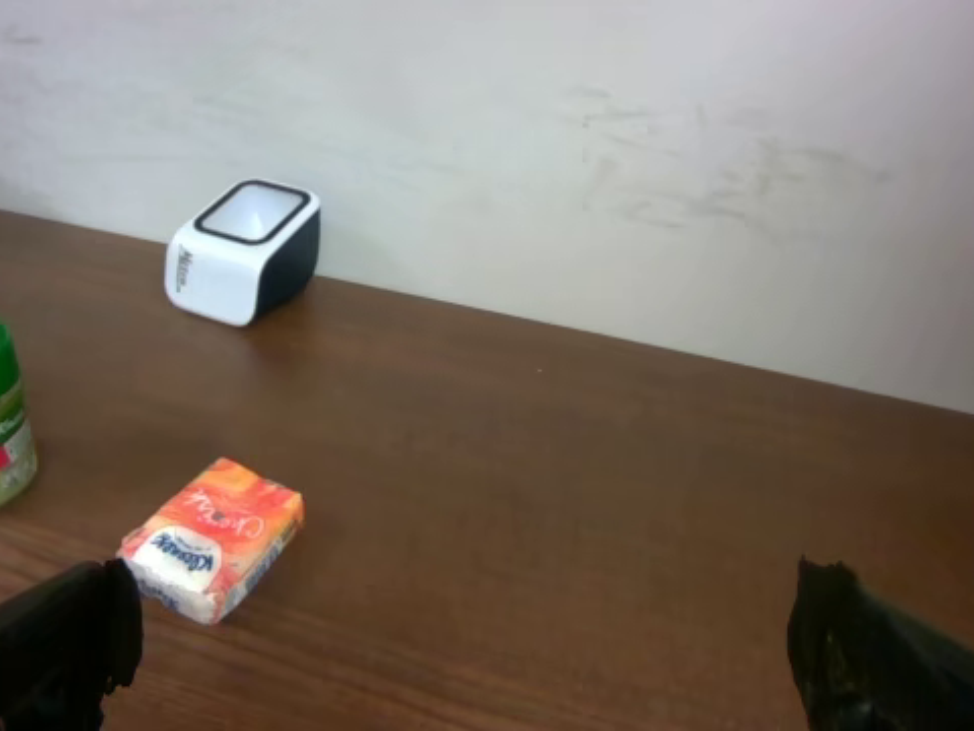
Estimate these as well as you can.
<question>How far to the side of the end effector does the orange packet lie? Reply in plain English.</question>
<answer>Looks like 11.0 centimetres left.</answer>
<question>Is the gripper going to be short of the orange packet even after moving 40 centimetres in the direction it points?</question>
<answer>no</answer>
